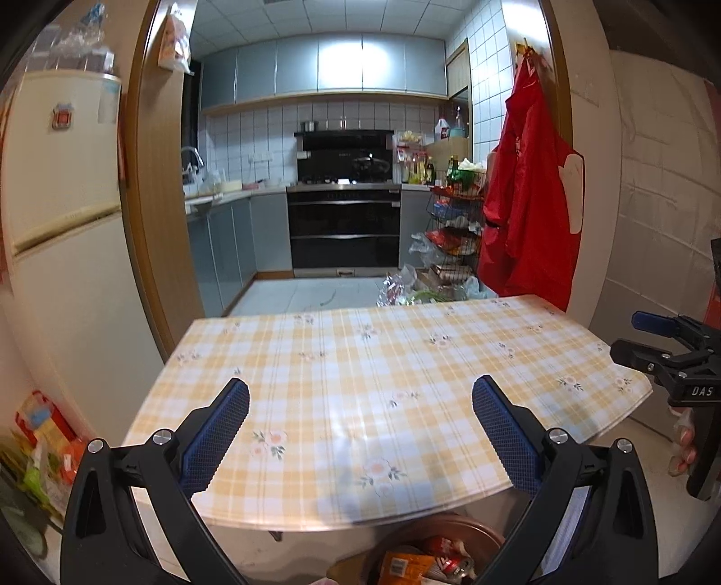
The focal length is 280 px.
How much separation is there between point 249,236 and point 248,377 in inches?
70.96

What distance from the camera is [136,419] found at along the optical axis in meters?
0.38

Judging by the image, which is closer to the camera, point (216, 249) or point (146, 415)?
point (146, 415)

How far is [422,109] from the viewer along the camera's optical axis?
2181mm

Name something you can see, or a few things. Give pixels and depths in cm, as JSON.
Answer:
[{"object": "table", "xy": [405, 360], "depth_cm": 59.4}]

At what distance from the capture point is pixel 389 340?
0.66m

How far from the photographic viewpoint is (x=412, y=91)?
6.121 feet

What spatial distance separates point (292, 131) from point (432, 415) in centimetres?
268.4

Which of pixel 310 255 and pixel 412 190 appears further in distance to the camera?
pixel 310 255

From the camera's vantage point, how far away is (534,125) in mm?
646

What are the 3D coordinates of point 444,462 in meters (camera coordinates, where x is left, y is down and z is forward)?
(-0.130, 0.248, 0.355)

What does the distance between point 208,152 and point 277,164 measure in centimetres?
74.7

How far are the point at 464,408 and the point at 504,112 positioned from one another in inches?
59.69

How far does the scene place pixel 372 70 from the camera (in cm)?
177.0

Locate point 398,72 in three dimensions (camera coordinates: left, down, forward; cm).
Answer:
(-33.7, -196.3, 178.0)

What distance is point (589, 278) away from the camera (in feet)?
2.88

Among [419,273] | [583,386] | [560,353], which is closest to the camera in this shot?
[583,386]

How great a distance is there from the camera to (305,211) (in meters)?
2.09
